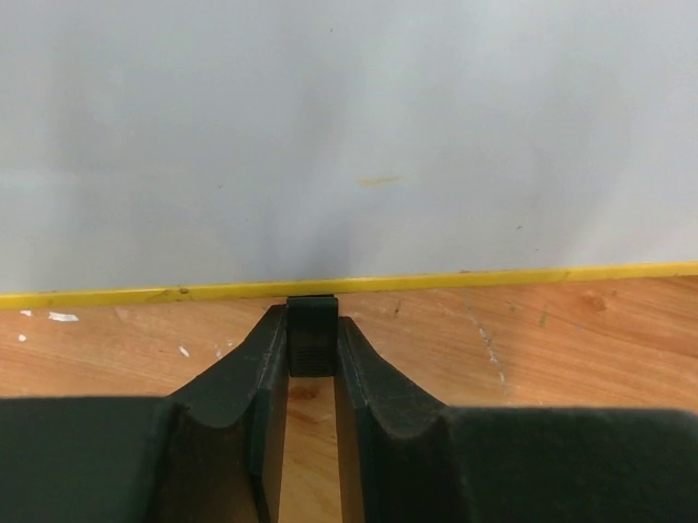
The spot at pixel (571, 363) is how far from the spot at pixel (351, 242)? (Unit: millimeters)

89 millimetres

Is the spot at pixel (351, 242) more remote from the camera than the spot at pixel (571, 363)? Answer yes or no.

No

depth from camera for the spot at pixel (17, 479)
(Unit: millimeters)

29 millimetres

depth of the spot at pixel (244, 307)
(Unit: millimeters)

148 millimetres

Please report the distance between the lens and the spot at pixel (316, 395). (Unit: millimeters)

150 millimetres

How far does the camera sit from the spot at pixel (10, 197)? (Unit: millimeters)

124 millimetres

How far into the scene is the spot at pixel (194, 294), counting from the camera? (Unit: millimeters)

143 millimetres

